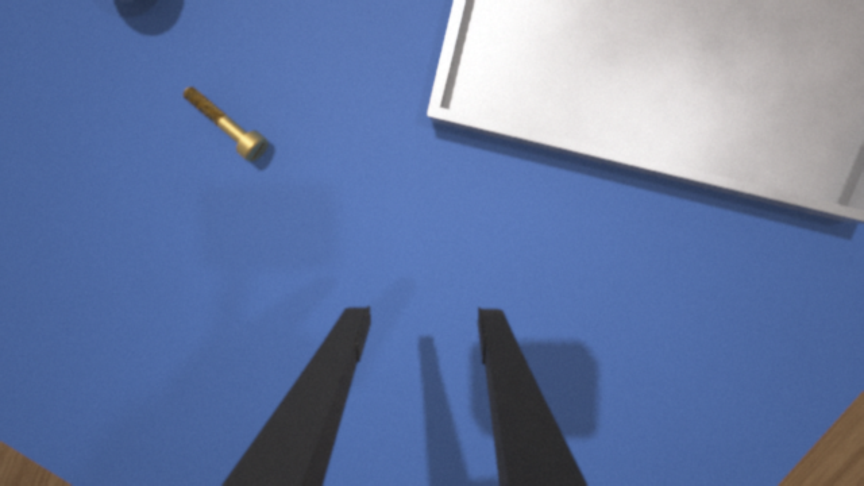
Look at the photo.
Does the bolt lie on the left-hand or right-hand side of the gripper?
Left

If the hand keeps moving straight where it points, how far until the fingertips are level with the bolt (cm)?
8.9 centimeters

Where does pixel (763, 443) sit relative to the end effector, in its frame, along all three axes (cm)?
Right 17.4 centimeters, down 10.8 centimeters and forward 4.8 centimeters

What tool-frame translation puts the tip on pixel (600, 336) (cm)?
Right 8.8 centimeters, down 5.7 centimeters and forward 6.7 centimeters

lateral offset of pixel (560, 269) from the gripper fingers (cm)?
Right 6.6 centimeters

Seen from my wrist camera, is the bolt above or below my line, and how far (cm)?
Up 3.8 centimeters

